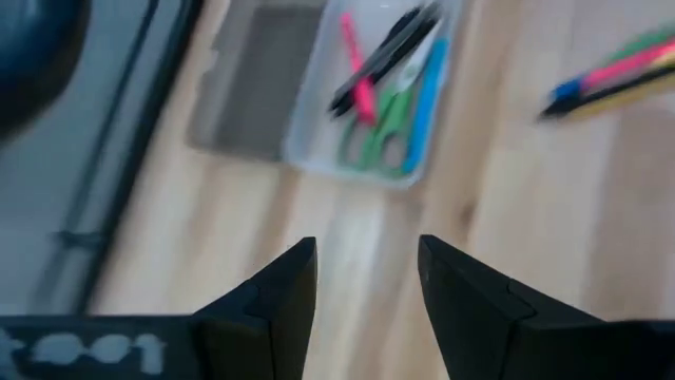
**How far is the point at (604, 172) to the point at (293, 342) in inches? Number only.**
11.9

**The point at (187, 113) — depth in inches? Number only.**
17.0

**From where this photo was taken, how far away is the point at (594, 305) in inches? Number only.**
10.1

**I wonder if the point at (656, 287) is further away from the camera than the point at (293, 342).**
Yes.

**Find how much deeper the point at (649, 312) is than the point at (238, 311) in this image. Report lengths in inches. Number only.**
7.2

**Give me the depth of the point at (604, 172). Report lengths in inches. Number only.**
10.8

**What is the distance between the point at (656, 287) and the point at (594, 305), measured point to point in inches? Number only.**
1.7

